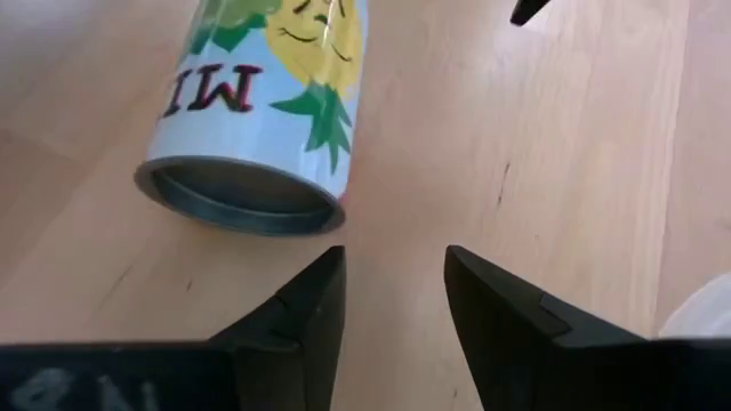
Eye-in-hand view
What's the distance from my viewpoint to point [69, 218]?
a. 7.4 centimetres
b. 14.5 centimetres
b
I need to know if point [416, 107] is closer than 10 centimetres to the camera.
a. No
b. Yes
a
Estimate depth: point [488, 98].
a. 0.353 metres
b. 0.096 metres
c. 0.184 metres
c
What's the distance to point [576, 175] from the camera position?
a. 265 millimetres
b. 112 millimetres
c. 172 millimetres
c
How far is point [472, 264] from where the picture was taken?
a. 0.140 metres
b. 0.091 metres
b
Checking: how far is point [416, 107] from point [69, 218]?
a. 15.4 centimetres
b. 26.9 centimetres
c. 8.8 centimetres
a
